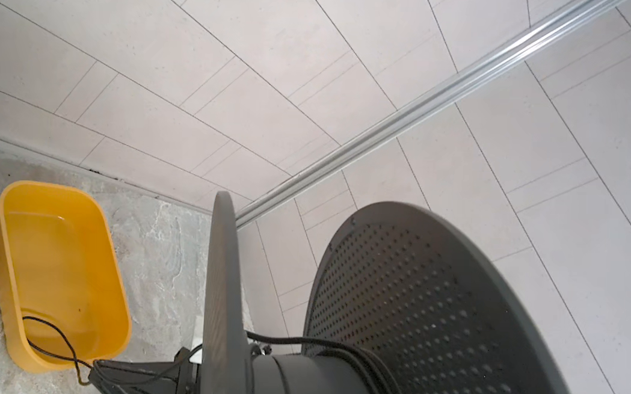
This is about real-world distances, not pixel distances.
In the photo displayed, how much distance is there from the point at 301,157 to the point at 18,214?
60.3cm

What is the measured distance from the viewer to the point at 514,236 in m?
0.820

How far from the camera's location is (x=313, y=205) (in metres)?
1.000

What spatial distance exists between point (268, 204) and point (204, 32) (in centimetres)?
52.3

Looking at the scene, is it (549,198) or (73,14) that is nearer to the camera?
(73,14)

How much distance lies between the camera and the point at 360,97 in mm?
845

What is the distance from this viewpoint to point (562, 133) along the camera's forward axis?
0.829m

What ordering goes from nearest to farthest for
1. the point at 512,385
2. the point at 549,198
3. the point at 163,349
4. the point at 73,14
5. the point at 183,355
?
the point at 512,385, the point at 183,355, the point at 73,14, the point at 163,349, the point at 549,198

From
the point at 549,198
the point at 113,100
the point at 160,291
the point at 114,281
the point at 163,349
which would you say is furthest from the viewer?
the point at 549,198

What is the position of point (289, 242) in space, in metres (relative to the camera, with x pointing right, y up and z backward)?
(-0.073, -0.109, -1.007)

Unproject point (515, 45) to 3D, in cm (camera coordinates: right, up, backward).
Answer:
(34.3, 25.1, -86.5)

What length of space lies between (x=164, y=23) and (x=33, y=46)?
175 millimetres

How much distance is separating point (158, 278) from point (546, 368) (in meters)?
0.712

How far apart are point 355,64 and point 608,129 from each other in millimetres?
419

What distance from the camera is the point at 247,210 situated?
3.486 feet

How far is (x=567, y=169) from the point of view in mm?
814

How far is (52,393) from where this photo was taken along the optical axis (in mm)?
443

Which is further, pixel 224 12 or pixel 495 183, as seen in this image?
pixel 495 183

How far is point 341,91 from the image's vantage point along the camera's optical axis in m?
0.810

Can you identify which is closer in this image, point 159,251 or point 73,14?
point 73,14

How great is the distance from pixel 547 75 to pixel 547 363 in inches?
34.24

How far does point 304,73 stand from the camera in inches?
28.67

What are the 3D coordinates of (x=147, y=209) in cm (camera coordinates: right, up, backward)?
(-34.4, -2.4, -76.5)
